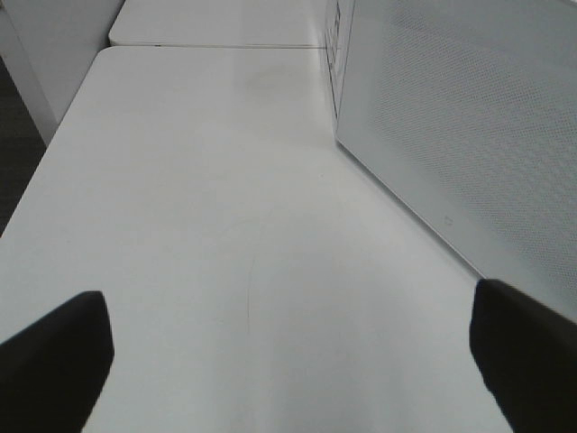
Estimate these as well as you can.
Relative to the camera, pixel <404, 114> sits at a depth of 17 in.
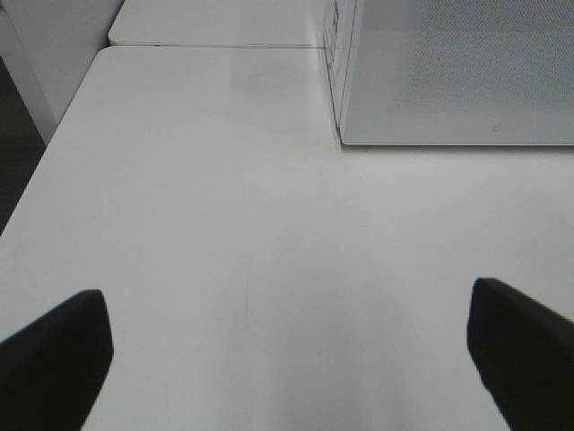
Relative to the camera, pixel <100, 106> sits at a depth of 24 in.
